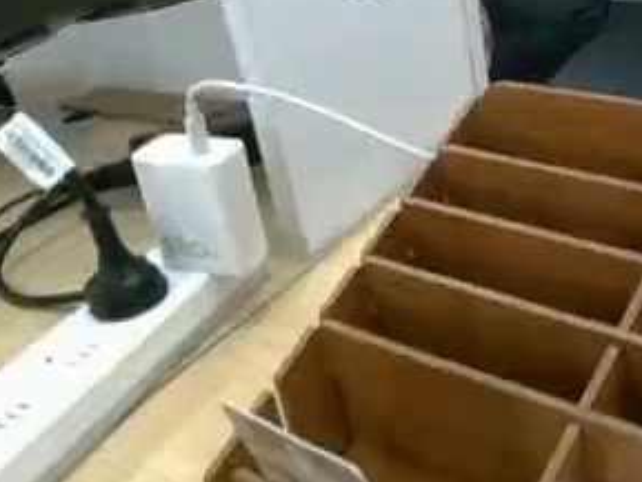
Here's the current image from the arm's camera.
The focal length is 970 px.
Q1. Measure the straight-line distance from the surface at <329, 436> to the card at <314, 472>. Measure in inches. Just the number.
A1. 2.7

Q2. Which of the card at <314, 472> or the surface at <514, 272> is the shorter distance from the camera?
A2. card at <314, 472>

Q3. How far does the camera sit from the surface at <458, 232>? Measure in inches. Just the number.
A3. 12.8

Q4. Which has the lower depth value, the surface at <636, 296> or the surface at <329, 436>?
A4. surface at <636, 296>

Q5. Range to the surface at <518, 165>? Measure in inches. Just the number.
A5. 12.8

Q6. Not the pixel distance, the real one: how far is the surface at <458, 232> from the surface at <518, 165>? Measure in inches. Just the number.
A6. 1.2

